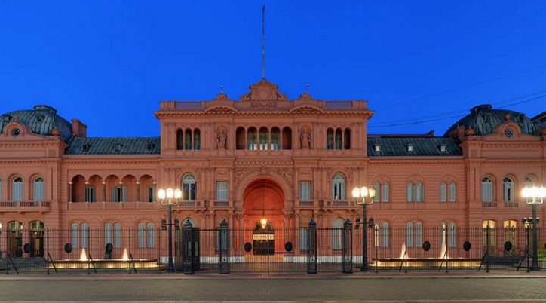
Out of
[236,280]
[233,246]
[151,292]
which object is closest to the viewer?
[151,292]

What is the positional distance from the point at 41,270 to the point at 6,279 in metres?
7.00

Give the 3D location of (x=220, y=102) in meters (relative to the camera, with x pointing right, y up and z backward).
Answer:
(-5.43, 5.12, -51.89)

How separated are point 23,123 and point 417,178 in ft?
139

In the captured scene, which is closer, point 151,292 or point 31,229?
point 151,292

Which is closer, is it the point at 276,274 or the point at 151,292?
the point at 151,292

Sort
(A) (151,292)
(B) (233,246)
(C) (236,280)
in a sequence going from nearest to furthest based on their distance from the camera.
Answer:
1. (A) (151,292)
2. (C) (236,280)
3. (B) (233,246)

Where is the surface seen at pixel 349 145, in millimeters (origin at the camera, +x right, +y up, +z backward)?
(8131, 602, -53269)

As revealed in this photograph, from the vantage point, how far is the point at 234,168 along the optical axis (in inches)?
2052

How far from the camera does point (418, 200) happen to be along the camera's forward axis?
5407cm

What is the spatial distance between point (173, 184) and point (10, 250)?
18.0 metres

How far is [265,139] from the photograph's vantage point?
2101 inches

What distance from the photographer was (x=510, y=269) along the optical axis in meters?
35.6

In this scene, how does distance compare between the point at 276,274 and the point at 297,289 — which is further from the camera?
the point at 276,274

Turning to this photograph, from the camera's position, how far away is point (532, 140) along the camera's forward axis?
175 ft

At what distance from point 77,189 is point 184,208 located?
1300 centimetres

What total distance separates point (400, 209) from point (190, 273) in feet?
91.8

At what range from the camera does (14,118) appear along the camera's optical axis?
53125mm

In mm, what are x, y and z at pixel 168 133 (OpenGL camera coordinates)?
(-10890, 1927, -52225)

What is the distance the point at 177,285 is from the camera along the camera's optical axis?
28.0 meters

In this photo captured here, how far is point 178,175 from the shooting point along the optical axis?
172ft

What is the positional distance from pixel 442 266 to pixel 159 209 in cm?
2843

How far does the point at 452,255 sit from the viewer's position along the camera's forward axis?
52.7 metres
